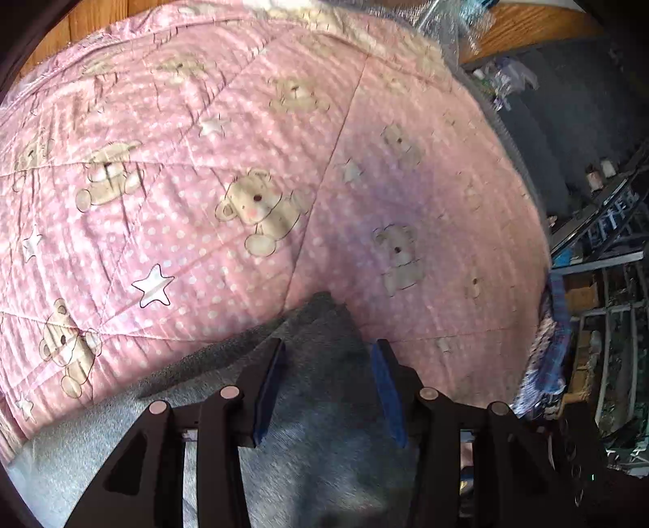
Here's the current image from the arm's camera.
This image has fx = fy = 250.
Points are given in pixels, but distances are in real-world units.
What distance separates the point at (129, 317) from the point at (423, 183)? A rough figure will do. Spell it out.
two hundred fifty-eight millimetres
Distance, the point at (278, 166) to the point at (239, 208)? A rough figure will do. Spell it out.
forty-one millimetres
Need the farther of the point at (263, 152) and the point at (423, 183) from the camera.
the point at (423, 183)
What's the spatial distance between the point at (263, 152) and the point at (323, 78)? A rough figure will do. Spell it out.
one hundred eighteen millimetres
For this photo, is the point at (129, 317) or the point at (239, 208) closer to the camera?
the point at (129, 317)
Estimate depth: the point at (434, 266). A rough figure will do. Spell it out.
two hundred seven millimetres
